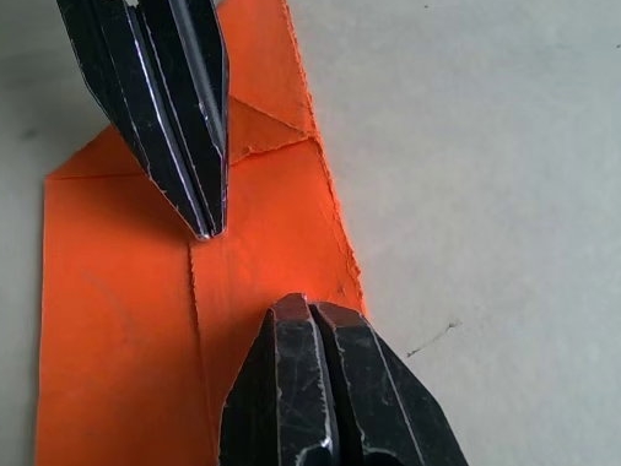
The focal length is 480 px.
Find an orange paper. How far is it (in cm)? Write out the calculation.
Pixel: (152, 313)
Opposite edges: (44, 231), (348, 242)
Size in pixels = √((348 - 44)² + (242 - 231)²) = 304 px
Real size ≈ 7.4 cm
Distance from the camera = focal length · real size / size in pixels = 480 · 7.4 / 304 = 11.7 cm
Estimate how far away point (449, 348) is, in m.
0.102
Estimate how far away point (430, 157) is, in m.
0.121
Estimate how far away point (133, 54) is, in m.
0.098
